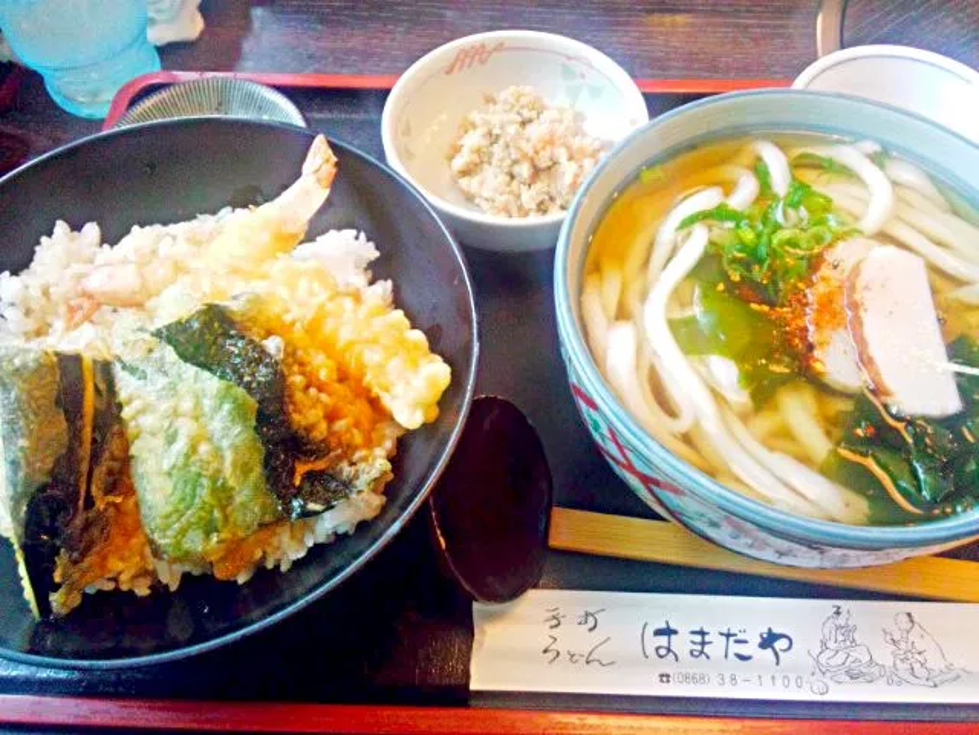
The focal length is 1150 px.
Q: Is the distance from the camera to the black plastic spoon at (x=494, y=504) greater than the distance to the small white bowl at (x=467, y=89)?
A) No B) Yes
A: A
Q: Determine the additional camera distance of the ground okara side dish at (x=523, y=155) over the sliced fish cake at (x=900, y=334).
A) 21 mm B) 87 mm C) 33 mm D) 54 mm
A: B
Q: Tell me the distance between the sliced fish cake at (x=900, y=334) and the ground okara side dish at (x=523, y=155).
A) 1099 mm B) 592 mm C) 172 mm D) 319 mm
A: C
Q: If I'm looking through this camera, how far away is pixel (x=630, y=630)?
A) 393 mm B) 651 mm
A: A
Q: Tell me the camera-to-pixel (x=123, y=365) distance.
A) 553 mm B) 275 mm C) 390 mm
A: C
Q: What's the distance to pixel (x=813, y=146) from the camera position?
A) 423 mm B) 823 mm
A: A
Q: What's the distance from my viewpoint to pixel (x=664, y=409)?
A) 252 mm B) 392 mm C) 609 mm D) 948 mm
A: B
